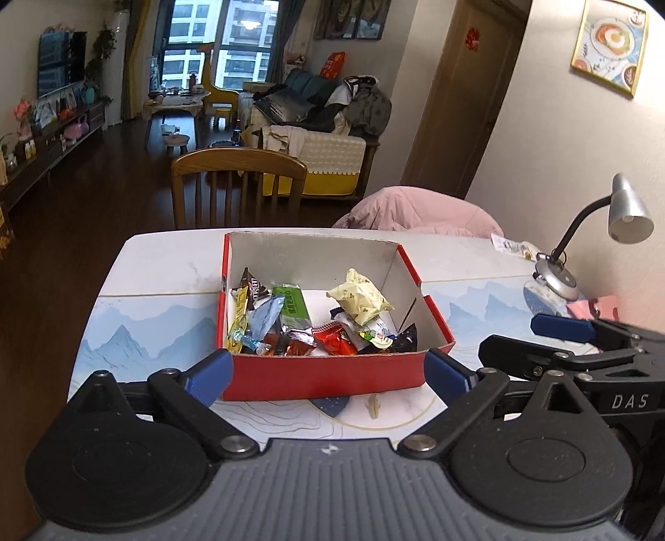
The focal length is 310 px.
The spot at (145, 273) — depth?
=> 19.0 inches
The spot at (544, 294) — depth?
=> 28.4 inches
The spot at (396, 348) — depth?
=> 15.6 inches
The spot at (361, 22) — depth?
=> 83.7 inches
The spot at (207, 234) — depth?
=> 23.8 inches
